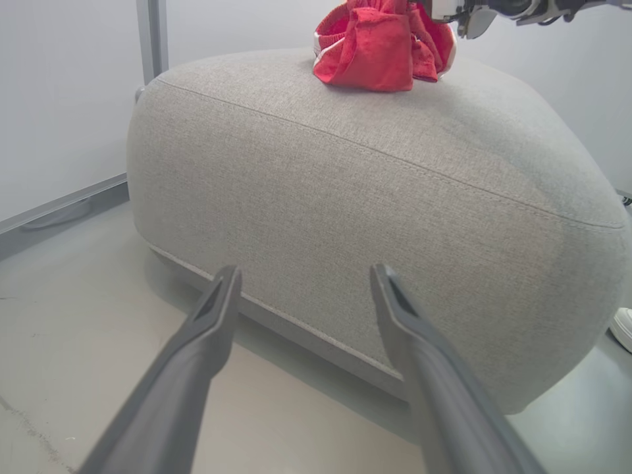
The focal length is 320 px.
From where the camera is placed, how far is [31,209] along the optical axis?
53.5 centimetres

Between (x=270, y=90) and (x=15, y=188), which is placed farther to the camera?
(x=15, y=188)

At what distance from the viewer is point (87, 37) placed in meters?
0.511

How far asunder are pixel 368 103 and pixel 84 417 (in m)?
0.477

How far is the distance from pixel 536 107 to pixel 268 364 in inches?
20.63

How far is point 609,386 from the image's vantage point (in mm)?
532

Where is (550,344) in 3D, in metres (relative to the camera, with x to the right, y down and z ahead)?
(0.203, 0.093, 0.270)

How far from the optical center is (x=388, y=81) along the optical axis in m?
0.325

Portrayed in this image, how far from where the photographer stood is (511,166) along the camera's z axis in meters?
0.271

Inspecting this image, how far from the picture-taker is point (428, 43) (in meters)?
0.383

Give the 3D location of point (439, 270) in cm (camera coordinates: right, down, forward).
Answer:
(10.6, 2.9, 27.5)

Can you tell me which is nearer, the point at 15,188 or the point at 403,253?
the point at 403,253

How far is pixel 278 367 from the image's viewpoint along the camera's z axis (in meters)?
0.465

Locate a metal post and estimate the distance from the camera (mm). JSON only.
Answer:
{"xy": [151, 33], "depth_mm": 614}

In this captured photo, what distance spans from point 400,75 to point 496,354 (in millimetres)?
282

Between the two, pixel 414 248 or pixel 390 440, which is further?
pixel 390 440

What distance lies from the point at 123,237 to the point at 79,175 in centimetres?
13.9

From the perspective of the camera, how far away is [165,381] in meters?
0.061
